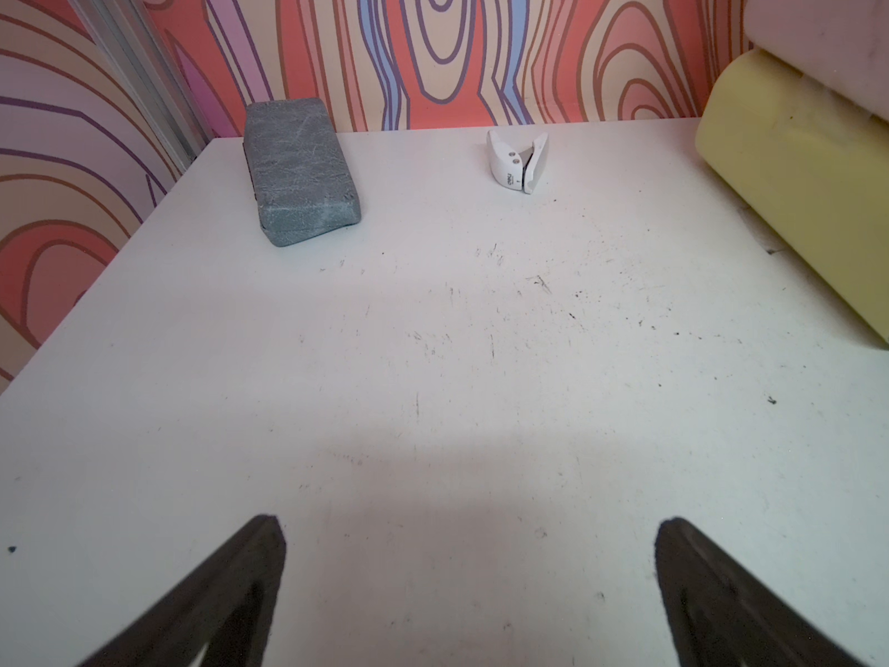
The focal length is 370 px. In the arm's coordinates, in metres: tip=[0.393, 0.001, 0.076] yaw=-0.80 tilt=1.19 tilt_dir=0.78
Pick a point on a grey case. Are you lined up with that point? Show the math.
Grey case: pixel (301, 172)
Going straight down, the gripper lands at: (483, 586)
Offset right in the image ≈ -0.130 m
Offset up in the image ≈ 0.238 m
Image right, in the arm's axes = (cos(yaw), sin(yaw)) = (cos(-0.80), sin(-0.80)) = (0.697, -0.717)
Image up, in the arm's axes = (-sin(yaw), cos(yaw)) = (0.717, 0.697)
Move = offset right × image right + offset up × image up = -0.130 × (0.697, -0.717) + 0.238 × (0.717, 0.697) = (0.080, 0.259) m
Goal = tip + move = (0.393, 0.001) + (0.080, 0.259) = (0.473, 0.260) m
Distance to move = √(0.080² + 0.259²) = 0.271 m
Lined up (within 0.02 m)? 0.271 ≥ 0.02, so no
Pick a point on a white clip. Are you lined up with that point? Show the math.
White clip: pixel (519, 162)
Going straight down, the gripper lands at: (483, 586)
Offset right in the image ≈ 0.032 m
Offset up in the image ≈ 0.256 m
Image right, in the arm's axes = (cos(yaw), sin(yaw)) = (cos(-0.80), sin(-0.80)) = (0.697, -0.717)
Image up, in the arm's axes = (-sin(yaw), cos(yaw)) = (0.717, 0.697)
Move = offset right × image right + offset up × image up = 0.032 × (0.697, -0.717) + 0.256 × (0.717, 0.697) = (0.206, 0.155) m
Goal = tip + move = (0.393, 0.001) + (0.206, 0.155) = (0.599, 0.156) m
Distance to move = √(0.206² + 0.155²) = 0.258 m
Lined up (within 0.02 m)? 0.258 ≥ 0.02, so no
